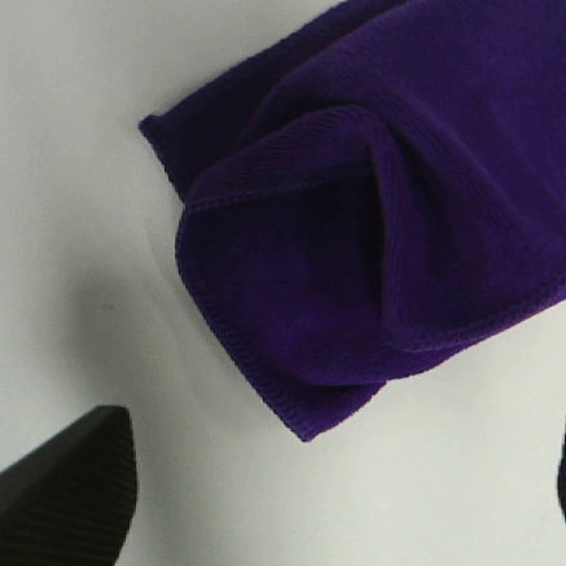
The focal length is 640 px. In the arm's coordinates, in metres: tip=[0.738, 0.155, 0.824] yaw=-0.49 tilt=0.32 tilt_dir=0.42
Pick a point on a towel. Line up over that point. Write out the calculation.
Towel: pixel (421, 171)
Where the gripper would land: (289, 352)
Offset right in the image ≈ 0.037 m
Offset up in the image ≈ 0.057 m
Image right, in the arm's axes = (cos(yaw), sin(yaw)) = (cos(-0.49), sin(-0.49)) = (0.882, -0.471)
Image up, in the arm's axes = (-sin(yaw), cos(yaw)) = (0.471, 0.882)
Move = offset right * image right + offset up * image up = 0.037 * (0.882, -0.471) + 0.057 * (0.471, 0.882) = (0.059, 0.033) m
Goal = tip + move = (0.738, 0.155) + (0.059, 0.033) = (0.797, 0.188) m
Length of the move = sqrt(0.059^2 + 0.033^2) = 0.068 m
Lined up to begin with (within 0.02 m)? 0.068 >= 0.02, so no
